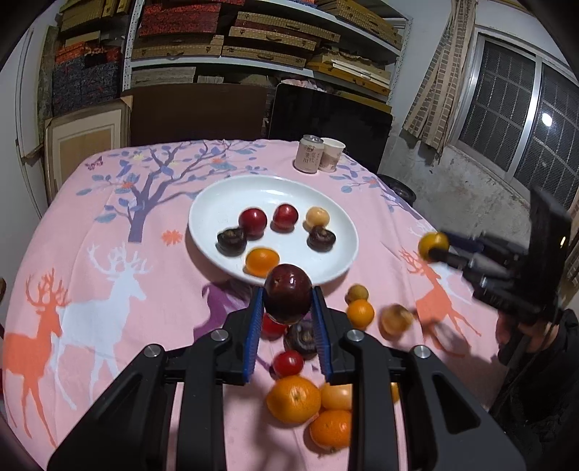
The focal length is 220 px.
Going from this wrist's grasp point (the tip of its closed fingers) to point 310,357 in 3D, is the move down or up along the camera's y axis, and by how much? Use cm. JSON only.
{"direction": "down", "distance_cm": 8.8}

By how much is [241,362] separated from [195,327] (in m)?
0.176

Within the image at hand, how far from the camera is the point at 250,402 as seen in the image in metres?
0.164

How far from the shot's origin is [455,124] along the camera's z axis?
112.0cm

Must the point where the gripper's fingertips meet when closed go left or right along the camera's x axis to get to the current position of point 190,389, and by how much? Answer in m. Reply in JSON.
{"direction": "left", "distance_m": 0.026}

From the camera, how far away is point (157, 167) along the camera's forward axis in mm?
439

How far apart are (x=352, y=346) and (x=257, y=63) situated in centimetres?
145.3

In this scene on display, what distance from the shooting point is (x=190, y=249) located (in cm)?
28.6

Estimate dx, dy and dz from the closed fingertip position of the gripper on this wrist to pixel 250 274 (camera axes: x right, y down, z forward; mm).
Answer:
(-42, 8, 129)

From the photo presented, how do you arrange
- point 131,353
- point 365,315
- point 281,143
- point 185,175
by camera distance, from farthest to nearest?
point 281,143 > point 185,175 > point 365,315 > point 131,353

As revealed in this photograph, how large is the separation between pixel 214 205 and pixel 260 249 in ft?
0.441

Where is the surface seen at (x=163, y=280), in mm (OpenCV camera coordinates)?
(-151, 51, 241)

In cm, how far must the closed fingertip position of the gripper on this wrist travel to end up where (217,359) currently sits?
7.0

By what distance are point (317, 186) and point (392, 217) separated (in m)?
0.190

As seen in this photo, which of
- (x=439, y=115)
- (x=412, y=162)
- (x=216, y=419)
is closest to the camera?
(x=216, y=419)

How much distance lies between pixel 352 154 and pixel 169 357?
1.742 m

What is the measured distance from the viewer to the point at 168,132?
3.480ft

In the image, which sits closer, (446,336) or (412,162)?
(446,336)

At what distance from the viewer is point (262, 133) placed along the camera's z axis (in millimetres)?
1329

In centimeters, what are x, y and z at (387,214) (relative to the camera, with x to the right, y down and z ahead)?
(22.6, -5.4, 45.8)

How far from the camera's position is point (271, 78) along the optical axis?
1187 mm

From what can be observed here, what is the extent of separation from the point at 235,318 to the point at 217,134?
1.359m

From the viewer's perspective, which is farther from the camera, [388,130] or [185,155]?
[388,130]

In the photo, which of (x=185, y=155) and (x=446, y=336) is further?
(x=185, y=155)

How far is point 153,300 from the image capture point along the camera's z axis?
0.713 feet

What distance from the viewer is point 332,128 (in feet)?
4.524

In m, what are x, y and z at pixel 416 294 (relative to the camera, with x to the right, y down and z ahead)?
(0.213, 0.092, 0.312)
